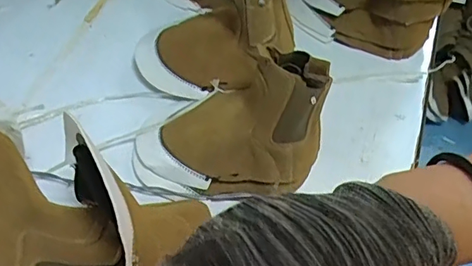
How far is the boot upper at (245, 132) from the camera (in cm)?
63.9
